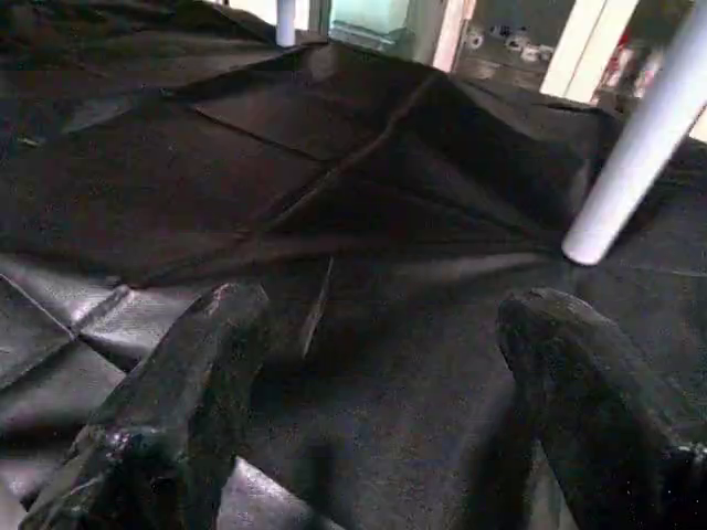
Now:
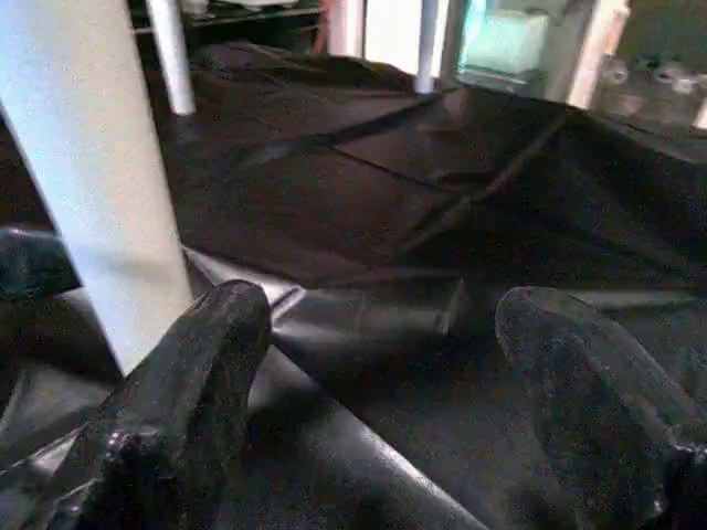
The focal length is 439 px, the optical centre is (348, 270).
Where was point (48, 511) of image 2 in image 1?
on the gripper
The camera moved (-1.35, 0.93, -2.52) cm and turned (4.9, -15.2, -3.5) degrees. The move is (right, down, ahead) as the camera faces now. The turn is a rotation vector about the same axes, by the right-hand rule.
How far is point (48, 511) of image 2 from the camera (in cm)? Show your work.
In image 1: it moves with the camera, so can't triangulate
Depth ≈ 5.1 cm
